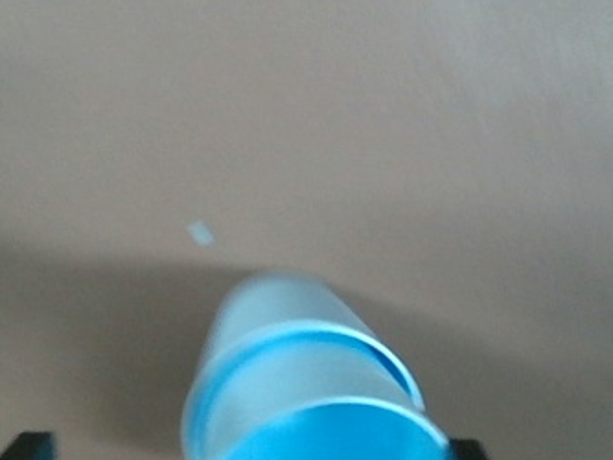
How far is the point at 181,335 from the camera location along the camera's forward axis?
0.30 m

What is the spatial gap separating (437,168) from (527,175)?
0.04 metres

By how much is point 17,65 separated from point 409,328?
193 millimetres

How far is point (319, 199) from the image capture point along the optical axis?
0.969 feet

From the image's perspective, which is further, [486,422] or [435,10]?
[486,422]

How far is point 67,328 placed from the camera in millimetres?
296

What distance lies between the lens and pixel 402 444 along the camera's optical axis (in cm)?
22.2

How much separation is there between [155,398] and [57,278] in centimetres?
6.6

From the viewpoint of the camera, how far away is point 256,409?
18.8 centimetres

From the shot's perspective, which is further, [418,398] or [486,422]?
[486,422]

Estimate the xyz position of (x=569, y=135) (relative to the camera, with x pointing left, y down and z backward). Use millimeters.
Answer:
(-111, -40, -301)

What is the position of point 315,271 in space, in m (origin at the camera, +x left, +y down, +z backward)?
(-0.004, 0.017, -0.303)

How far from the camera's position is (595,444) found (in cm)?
33.8

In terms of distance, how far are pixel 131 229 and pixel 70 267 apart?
0.03 metres

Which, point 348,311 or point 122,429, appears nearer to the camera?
point 348,311

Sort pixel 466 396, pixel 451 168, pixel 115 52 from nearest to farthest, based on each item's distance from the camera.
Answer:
1. pixel 115 52
2. pixel 451 168
3. pixel 466 396

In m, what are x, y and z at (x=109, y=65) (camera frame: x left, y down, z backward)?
(0.076, -0.064, -0.273)

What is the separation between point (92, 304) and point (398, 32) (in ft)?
0.55

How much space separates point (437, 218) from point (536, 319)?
6.7 cm

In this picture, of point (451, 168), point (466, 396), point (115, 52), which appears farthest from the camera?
point (466, 396)

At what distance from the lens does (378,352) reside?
24.6cm

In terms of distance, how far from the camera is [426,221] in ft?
0.99

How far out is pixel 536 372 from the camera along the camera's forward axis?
326 mm
